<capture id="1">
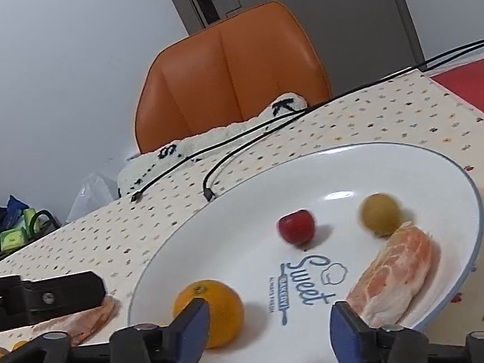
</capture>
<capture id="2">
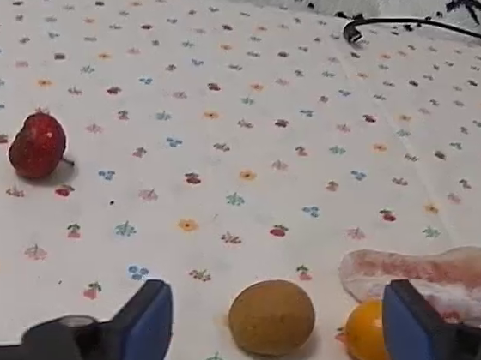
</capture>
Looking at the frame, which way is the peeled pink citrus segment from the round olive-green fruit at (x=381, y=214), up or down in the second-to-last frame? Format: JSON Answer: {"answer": "down"}
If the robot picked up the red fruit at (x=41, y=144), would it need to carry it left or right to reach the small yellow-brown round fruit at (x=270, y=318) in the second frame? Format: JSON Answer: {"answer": "right"}
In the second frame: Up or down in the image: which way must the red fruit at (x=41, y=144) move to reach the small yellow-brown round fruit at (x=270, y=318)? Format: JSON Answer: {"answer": "down"}
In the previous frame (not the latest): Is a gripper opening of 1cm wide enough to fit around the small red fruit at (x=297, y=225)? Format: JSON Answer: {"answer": false}
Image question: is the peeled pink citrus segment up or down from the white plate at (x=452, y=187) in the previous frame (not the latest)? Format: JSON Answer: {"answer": "down"}
